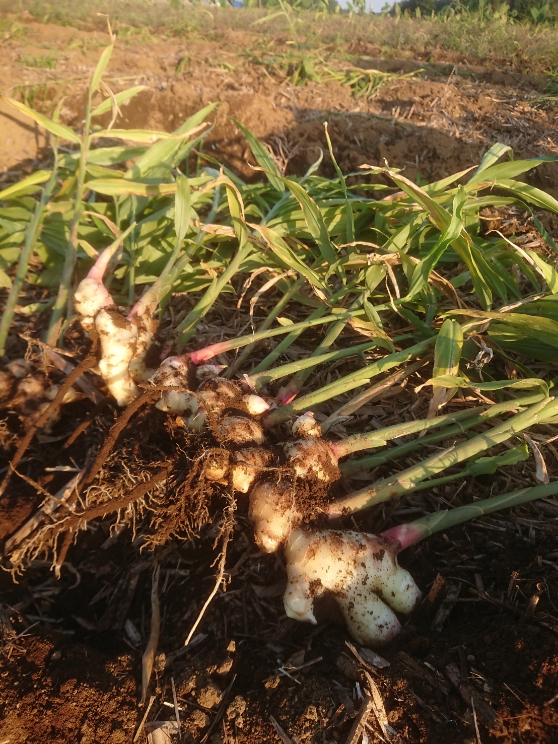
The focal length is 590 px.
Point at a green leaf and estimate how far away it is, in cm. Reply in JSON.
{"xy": [488, 386], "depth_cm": 54.1}
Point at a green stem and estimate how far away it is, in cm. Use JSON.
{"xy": [73, 238], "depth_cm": 66.9}
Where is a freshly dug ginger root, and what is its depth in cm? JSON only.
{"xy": [349, 582], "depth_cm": 48.8}
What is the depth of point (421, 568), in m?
0.52
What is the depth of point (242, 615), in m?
0.51
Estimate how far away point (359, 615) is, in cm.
48.4
